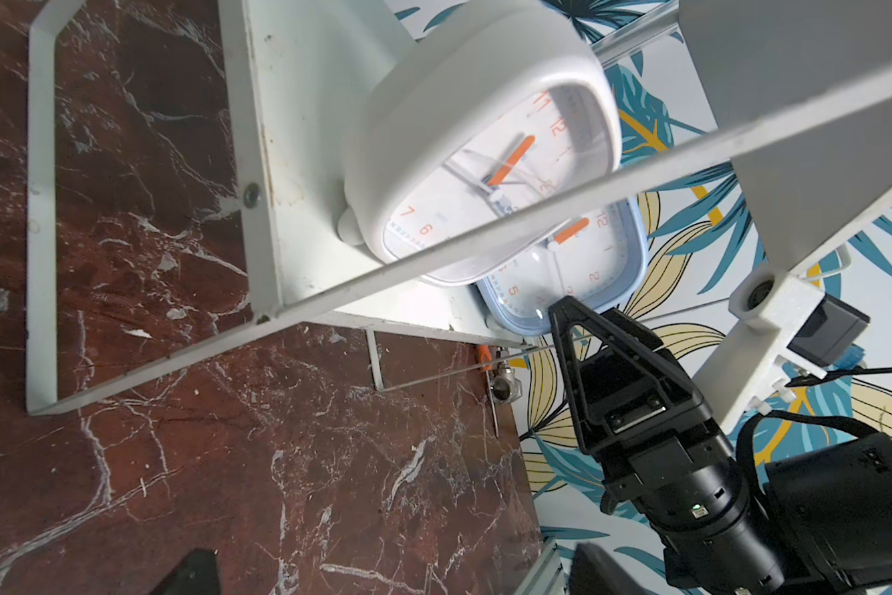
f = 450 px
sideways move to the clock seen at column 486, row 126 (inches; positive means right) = +1.0
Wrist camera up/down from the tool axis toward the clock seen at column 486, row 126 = up
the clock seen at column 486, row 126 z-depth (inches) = 5.0
